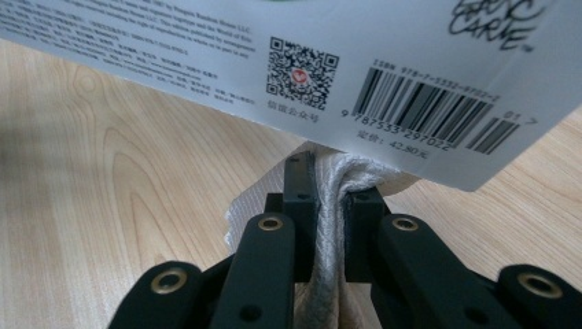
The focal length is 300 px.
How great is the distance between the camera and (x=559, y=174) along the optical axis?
183mm

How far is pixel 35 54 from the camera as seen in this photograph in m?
0.285

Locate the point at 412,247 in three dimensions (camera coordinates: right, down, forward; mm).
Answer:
(26, 18, 64)

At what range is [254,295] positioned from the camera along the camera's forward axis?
5.2 centimetres

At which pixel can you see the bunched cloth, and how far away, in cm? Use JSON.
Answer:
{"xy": [332, 226], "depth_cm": 8.0}

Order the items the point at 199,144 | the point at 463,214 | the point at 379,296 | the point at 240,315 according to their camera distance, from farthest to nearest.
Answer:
the point at 199,144, the point at 463,214, the point at 379,296, the point at 240,315

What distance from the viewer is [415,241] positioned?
0.216 feet

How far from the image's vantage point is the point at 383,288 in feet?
0.234

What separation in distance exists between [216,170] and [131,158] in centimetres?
6.3

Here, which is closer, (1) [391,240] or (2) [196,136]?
(1) [391,240]

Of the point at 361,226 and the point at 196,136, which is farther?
the point at 196,136

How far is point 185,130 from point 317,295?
6.86 inches

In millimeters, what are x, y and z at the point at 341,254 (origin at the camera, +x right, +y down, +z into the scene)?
(14, 25, 82)

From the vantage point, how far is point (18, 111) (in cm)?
23.9

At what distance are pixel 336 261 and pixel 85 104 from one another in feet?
0.824

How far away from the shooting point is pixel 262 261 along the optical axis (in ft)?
0.198

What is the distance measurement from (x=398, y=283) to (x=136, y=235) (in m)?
0.160

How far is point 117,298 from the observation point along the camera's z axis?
0.153 m
